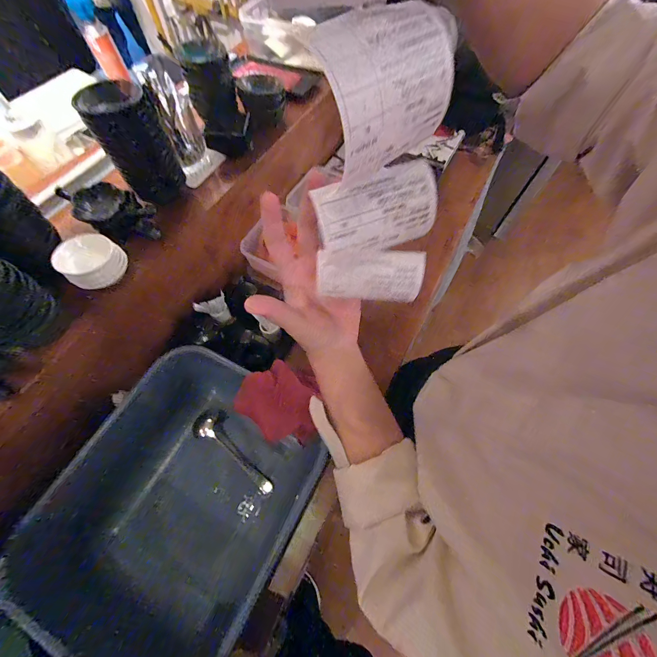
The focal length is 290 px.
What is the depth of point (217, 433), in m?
0.510
